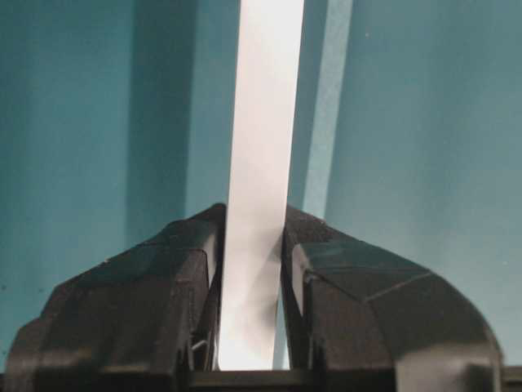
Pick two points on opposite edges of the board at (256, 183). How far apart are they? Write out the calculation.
Physical size: about 1.4 cm
Edge pixels: (229, 182), (287, 186)
Size in pixels = sqrt((287 - 229)^2 + (186 - 182)^2) = 58 px
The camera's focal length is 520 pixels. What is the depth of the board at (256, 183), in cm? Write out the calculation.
Depth = focal length * physical size / size in pixels = 520 * 1.4 / 58 = 12.6 cm
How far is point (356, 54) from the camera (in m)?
0.256
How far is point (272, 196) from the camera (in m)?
0.125
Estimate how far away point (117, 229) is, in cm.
27.1
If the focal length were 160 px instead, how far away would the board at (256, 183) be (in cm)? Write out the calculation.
Depth = focal length * physical size / size in pixels = 160 * 1.4 / 58 = 3.9 cm
